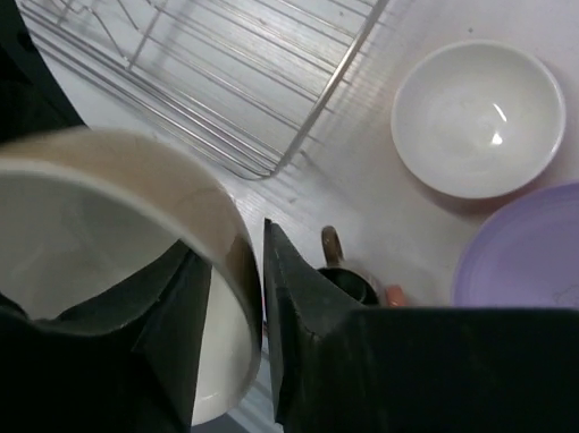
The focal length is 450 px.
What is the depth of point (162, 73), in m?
0.48
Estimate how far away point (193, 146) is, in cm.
46.3
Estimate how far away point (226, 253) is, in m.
0.13
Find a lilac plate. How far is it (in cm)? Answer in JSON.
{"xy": [536, 253], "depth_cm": 35.7}
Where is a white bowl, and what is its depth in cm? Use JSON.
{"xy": [478, 111], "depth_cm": 37.4}
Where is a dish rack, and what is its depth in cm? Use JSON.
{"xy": [224, 19], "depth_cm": 45.4}
